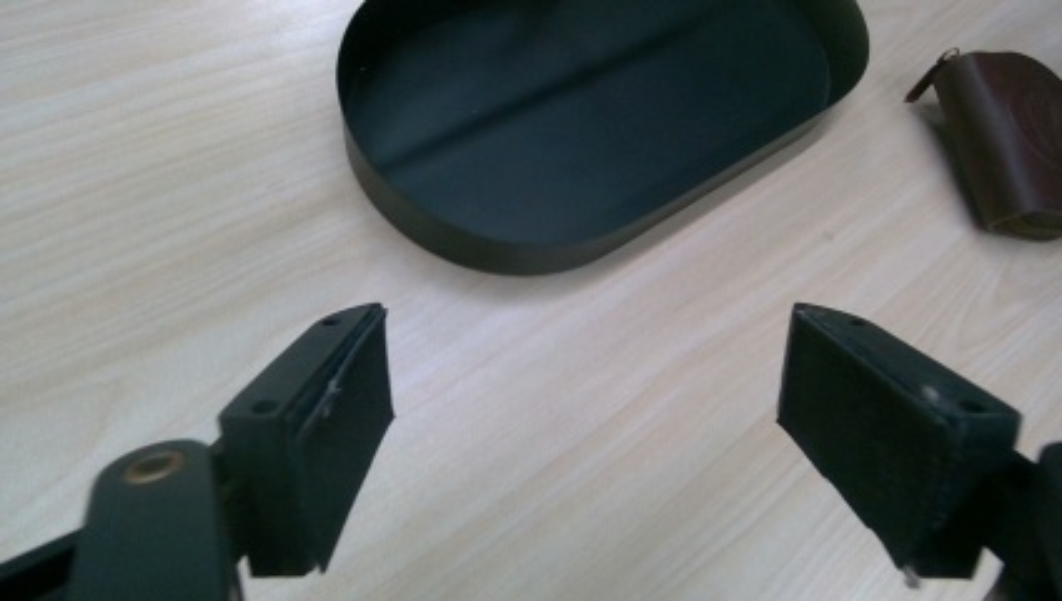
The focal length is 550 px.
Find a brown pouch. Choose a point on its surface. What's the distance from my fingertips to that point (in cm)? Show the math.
Where the fingertips would meet: at (577, 336), depth ~ 11.4 cm
Brown pouch: at (998, 88), depth ~ 29.0 cm
Forward = object depth - fingertip depth = 29.0 - 11.4 = 17.6 cm
Right of the fingertips ~ 24.1 cm
Down from the fingertips ~ -12.1 cm
Straight-line distance = sqrt(forward**2 + right**2 + down**2) = sqrt(17.6**2 + 24.1**2 + (-12.1)**2) = 32.2 cm
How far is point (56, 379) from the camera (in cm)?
18.1
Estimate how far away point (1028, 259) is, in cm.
29.8
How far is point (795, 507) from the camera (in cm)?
21.7
